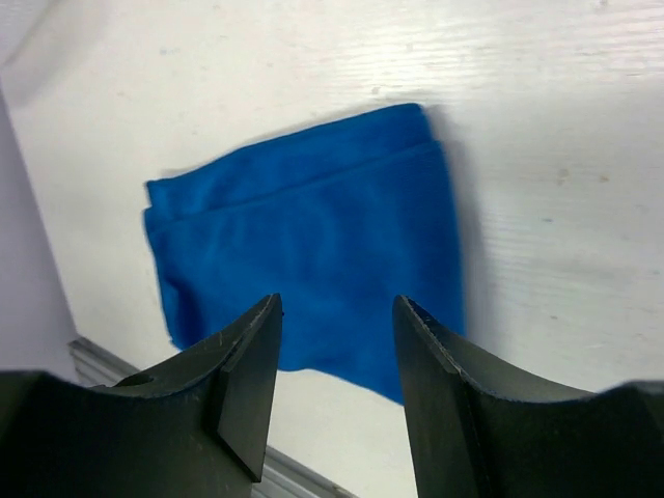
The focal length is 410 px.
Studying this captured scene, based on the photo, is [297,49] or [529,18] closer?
[529,18]

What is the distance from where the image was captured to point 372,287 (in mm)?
237

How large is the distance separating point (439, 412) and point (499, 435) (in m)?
0.03

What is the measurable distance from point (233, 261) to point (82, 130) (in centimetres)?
24.9

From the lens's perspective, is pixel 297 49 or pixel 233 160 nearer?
pixel 297 49

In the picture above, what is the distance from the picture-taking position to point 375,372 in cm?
25.5

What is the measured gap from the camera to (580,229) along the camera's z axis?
17.7cm

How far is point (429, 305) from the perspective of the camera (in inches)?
8.66

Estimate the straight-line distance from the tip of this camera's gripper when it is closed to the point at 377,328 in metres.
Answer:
0.10

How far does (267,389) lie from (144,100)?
0.992 ft

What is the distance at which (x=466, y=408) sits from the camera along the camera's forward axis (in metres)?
0.07

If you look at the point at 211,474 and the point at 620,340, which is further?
the point at 620,340

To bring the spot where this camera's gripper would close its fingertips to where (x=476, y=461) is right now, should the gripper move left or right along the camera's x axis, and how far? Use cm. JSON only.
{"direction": "right", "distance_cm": 2.2}

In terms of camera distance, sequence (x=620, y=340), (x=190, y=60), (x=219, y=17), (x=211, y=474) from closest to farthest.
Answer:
1. (x=211, y=474)
2. (x=620, y=340)
3. (x=219, y=17)
4. (x=190, y=60)

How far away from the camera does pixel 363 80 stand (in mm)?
214

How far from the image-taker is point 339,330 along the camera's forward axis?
0.26m

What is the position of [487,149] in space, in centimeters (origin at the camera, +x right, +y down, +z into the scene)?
(6.8, -4.9, 18.9)

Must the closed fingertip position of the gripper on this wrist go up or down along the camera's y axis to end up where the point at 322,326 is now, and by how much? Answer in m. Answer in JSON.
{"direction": "down", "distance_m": 0.029}

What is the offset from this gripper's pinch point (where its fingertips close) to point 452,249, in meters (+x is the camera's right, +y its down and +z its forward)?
(0.058, -0.021, 0.054)

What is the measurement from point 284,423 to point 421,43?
12.35 inches

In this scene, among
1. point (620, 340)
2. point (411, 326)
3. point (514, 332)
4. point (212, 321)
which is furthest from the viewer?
point (212, 321)

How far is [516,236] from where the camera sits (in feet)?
0.64

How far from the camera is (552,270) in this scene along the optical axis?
189mm

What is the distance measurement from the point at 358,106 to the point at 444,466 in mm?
187

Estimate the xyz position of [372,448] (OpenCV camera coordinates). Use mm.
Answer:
(24, 143, 302)

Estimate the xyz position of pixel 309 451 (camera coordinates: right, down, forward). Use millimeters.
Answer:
(-27, 170, 352)

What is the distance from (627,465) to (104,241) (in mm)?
518
